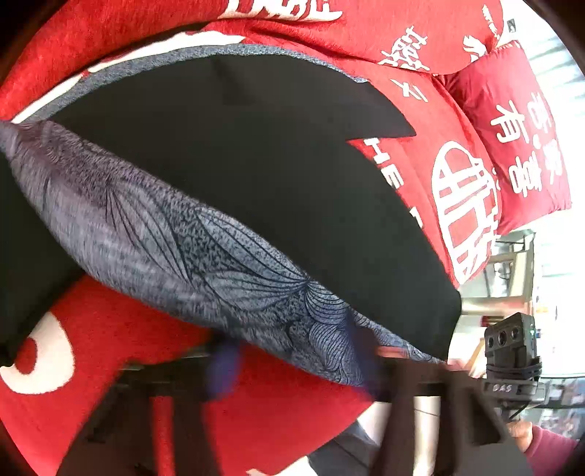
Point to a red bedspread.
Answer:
[110,330]

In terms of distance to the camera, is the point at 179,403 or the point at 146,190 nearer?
the point at 179,403

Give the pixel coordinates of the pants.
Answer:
(256, 165)

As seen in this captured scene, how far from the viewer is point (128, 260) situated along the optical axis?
8.2 cm

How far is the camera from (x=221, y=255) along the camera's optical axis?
0.299 feet

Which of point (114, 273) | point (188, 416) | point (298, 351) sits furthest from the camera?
point (298, 351)

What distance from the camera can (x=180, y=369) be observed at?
6.5 centimetres

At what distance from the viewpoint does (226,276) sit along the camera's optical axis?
0.094 meters

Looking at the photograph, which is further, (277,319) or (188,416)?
(277,319)

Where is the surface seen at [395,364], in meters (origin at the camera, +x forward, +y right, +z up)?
(0.068, 0.038, -0.043)

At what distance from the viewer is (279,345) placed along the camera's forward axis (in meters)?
0.109

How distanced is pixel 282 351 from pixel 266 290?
0.038 metres

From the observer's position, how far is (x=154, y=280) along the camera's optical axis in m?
0.087

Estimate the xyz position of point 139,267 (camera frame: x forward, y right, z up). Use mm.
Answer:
(84, -69, -9)

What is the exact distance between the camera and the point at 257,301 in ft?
0.326

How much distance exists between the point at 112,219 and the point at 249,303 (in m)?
0.078

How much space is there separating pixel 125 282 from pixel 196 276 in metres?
0.037

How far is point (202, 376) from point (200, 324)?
0.122 ft

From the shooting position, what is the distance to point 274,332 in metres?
0.106
